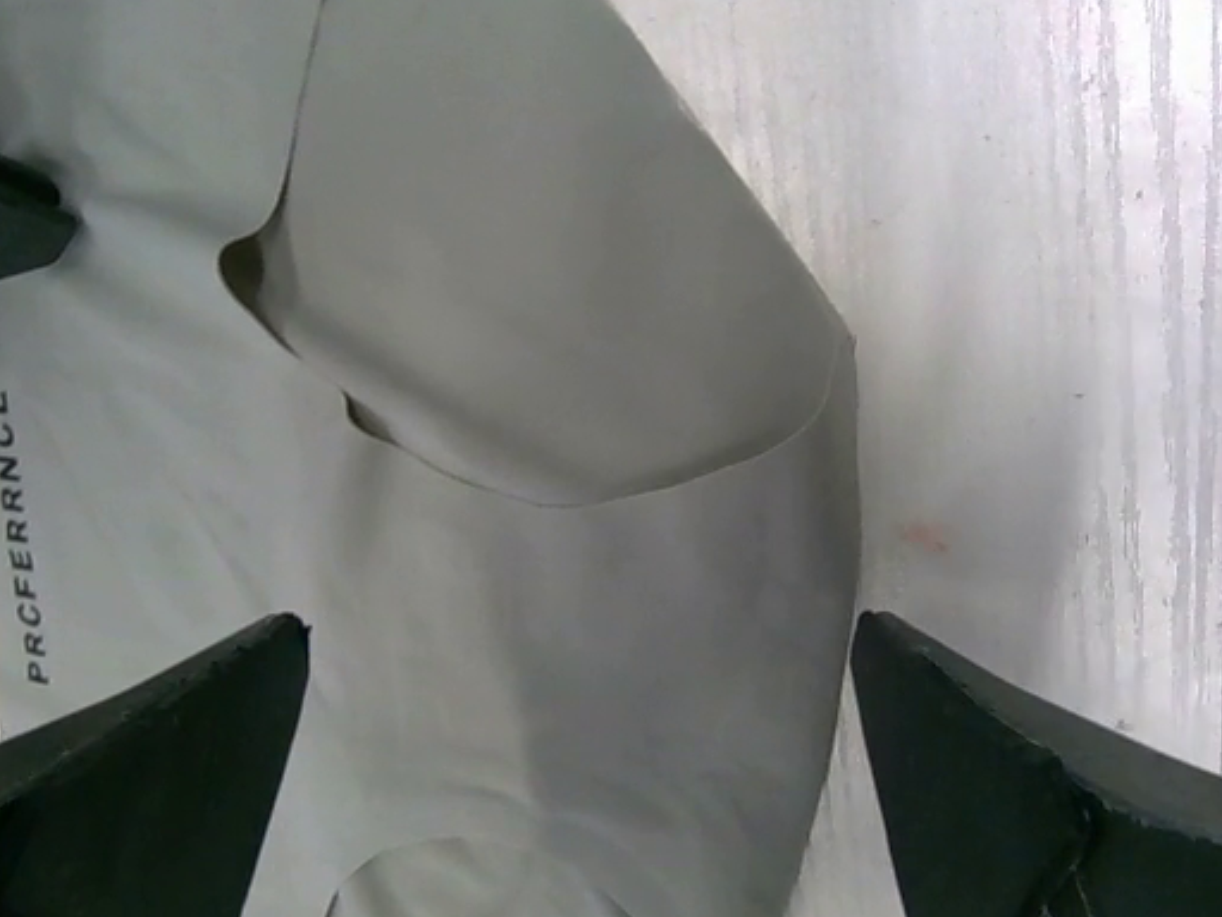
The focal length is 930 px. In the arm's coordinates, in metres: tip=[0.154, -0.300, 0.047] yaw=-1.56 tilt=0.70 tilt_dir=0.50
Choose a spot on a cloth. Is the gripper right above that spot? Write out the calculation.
Cloth: at (492, 404)
Spot straight below the gripper: (661, 556)
Error right in the picture: about -0.037 m
Error up in the picture: about 0.027 m
Picture right, in the arm's axes = (cos(yaw), sin(yaw)) = (cos(-1.56), sin(-1.56)) = (0.011, -1.000)
Picture up, in the arm's axes = (-sin(yaw), cos(yaw)) = (1.000, 0.011)
Move = error right * picture right + error up * picture up = -0.037 * (0.011, -1.000) + 0.027 * (1.000, 0.011) = (0.027, 0.037) m
New position = tip + move = (0.154, -0.300) + (0.027, 0.037) = (0.181, -0.263) m
Distance to move = sqrt(0.027^2 + 0.037^2) = 0.046 m
Lined up (within 0.02 m)? 0.046 >= 0.02, so no
